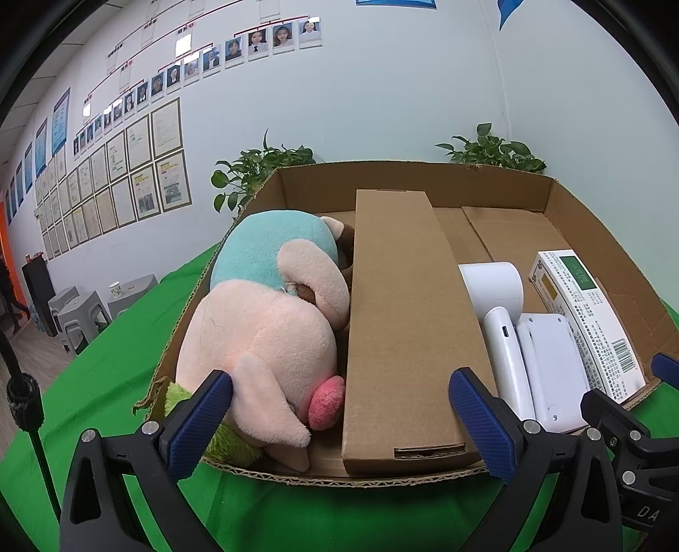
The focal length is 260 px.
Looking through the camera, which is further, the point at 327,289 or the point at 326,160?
the point at 326,160

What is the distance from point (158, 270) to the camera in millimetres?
1280

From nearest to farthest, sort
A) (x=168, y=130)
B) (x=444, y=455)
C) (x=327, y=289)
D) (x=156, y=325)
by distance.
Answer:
1. (x=444, y=455)
2. (x=327, y=289)
3. (x=156, y=325)
4. (x=168, y=130)

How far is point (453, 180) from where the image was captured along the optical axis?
0.301m

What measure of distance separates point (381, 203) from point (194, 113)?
1.291 m

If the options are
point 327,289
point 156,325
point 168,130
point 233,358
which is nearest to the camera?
point 233,358

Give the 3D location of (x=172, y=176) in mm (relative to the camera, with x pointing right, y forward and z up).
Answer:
(-868, 1039, 615)

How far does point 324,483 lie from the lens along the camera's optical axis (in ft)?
0.300

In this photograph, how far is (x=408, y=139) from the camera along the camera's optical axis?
945 millimetres

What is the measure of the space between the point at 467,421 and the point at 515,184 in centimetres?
36.5

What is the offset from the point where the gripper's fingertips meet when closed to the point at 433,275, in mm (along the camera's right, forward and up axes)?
(57, 21, 47)

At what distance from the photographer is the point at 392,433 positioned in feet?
0.298

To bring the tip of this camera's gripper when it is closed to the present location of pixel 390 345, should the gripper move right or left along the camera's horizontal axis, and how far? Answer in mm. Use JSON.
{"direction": "right", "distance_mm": 24}

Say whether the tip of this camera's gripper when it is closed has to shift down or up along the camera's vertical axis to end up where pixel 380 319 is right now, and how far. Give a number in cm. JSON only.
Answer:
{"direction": "up", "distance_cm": 2.3}

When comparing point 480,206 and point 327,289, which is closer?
point 327,289

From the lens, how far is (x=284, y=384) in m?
0.106

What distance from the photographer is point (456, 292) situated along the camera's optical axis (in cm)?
14.1

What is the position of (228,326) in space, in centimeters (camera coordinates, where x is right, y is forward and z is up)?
(-5.1, 11.2, -1.4)

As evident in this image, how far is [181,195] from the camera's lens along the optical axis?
1.087m

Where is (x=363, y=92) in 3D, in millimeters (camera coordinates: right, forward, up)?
(97, 852, 857)

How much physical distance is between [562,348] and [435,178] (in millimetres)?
257

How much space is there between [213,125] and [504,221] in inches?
49.23

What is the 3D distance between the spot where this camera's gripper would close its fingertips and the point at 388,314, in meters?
0.035

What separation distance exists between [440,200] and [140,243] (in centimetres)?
161.3

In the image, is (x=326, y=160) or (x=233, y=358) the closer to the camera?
(x=233, y=358)

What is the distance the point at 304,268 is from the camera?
0.416ft

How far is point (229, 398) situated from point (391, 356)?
0.243ft
